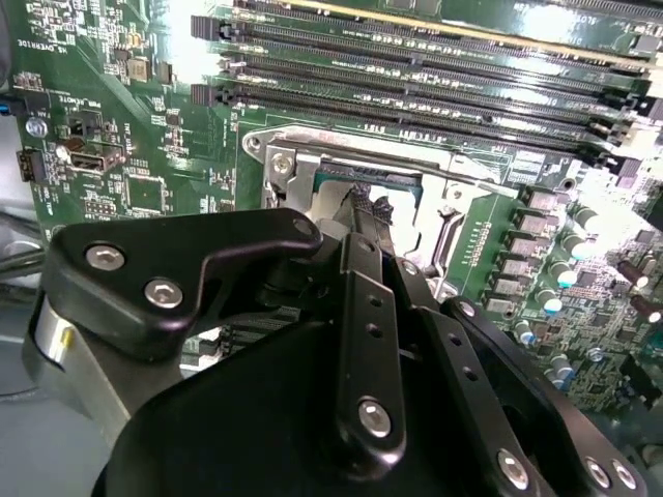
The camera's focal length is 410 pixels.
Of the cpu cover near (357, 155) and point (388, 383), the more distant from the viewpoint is the cpu cover near (357, 155).
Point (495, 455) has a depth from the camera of 6.5 centimetres.
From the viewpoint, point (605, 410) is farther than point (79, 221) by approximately 3.9 centimetres.
